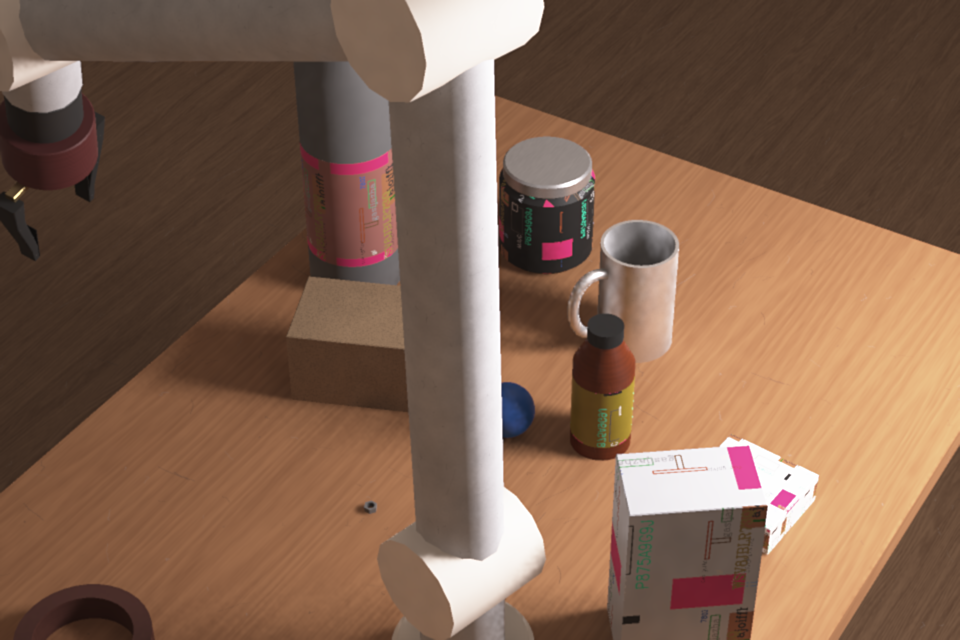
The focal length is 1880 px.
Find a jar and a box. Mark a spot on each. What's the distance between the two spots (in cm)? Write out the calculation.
Jar: at (546, 205), depth ≈ 172.1 cm
Box: at (686, 544), depth ≈ 133.3 cm
Gap in the image plane ≈ 27.7 cm
Depth gap = 172.1 - 133.3 = 38.8 cm
Total distance = √(gap in the image plane² + depth gap²) = √(27.7² + 38.8²) = 47.7 cm
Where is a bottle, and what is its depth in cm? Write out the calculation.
Location: (602, 391)
Edges: (572, 385), (633, 388)
Size in pixels = √((633 - 572)² + (388 - 385)²) = 61 px
Real size ≈ 5.0 cm
Depth = focal length × real size / size in pixels = 1880 × 5.0 / 61 = 154.1 cm
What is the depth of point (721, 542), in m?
1.335
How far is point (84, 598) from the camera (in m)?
1.441
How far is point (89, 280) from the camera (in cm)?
291.5
